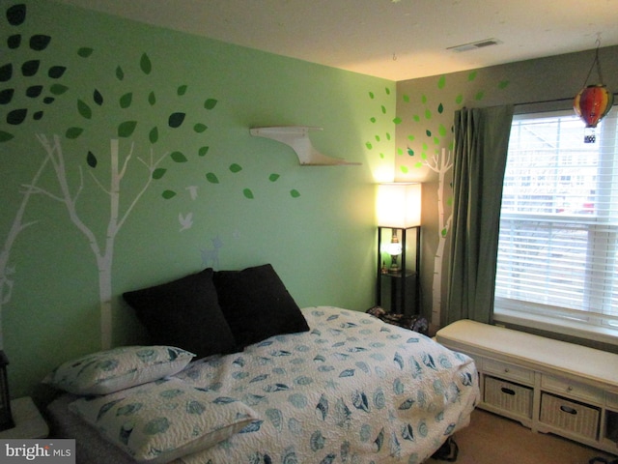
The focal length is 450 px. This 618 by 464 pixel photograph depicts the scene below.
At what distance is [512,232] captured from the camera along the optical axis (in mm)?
3316

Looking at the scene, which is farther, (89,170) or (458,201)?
(458,201)

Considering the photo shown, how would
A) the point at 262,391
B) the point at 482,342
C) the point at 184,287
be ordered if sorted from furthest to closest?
1. the point at 482,342
2. the point at 184,287
3. the point at 262,391

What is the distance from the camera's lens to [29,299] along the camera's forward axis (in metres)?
2.05

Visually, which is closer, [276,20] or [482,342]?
[276,20]

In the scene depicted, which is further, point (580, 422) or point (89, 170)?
point (580, 422)

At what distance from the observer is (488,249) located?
328cm

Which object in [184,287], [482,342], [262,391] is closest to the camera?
[262,391]

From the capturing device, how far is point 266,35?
8.27ft

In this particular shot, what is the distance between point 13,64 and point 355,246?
99.9 inches

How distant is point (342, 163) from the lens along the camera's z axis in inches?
129

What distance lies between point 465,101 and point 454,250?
1141mm

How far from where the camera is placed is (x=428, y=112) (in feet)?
12.0

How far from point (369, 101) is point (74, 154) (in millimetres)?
2283

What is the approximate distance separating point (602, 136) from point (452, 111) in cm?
104

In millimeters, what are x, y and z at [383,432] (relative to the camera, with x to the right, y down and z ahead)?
(350, 937, 2102)

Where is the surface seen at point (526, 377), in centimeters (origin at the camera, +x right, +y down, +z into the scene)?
(135, 90, 278)

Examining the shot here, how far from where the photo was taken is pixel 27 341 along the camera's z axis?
2057 millimetres

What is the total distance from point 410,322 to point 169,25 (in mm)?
2555

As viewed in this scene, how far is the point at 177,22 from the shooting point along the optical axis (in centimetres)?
233

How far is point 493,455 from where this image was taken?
2555mm

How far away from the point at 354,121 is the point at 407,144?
0.57 m

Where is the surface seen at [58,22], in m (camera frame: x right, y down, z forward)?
(-1.15, -0.96, 2.05)
